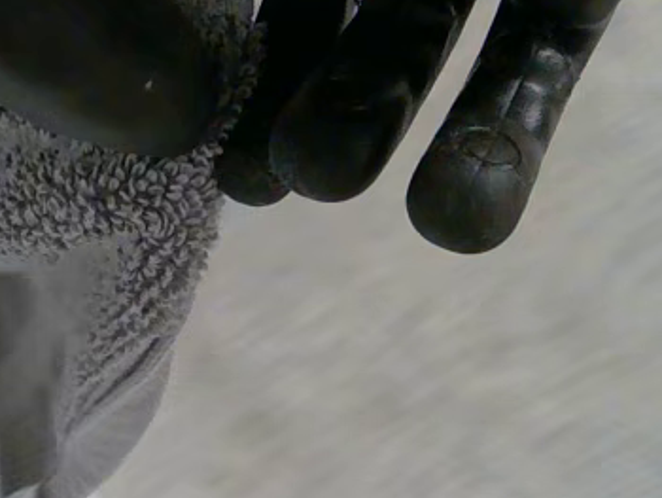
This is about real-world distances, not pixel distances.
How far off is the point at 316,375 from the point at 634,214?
Approximately 10.8 inches.
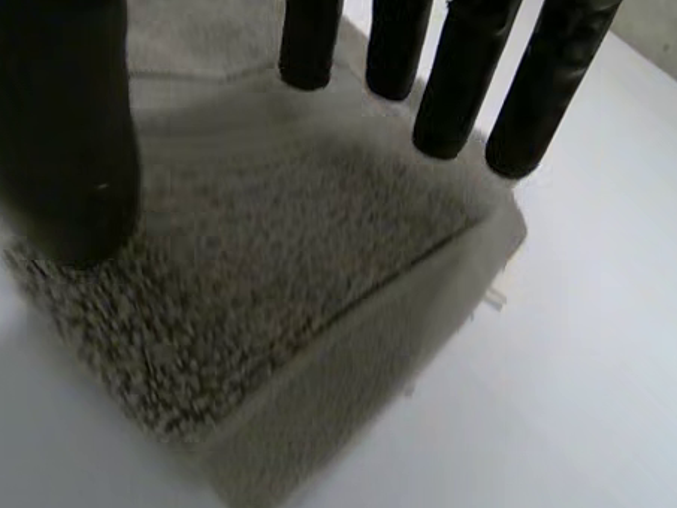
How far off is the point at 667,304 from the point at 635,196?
Approximately 3.3 inches.
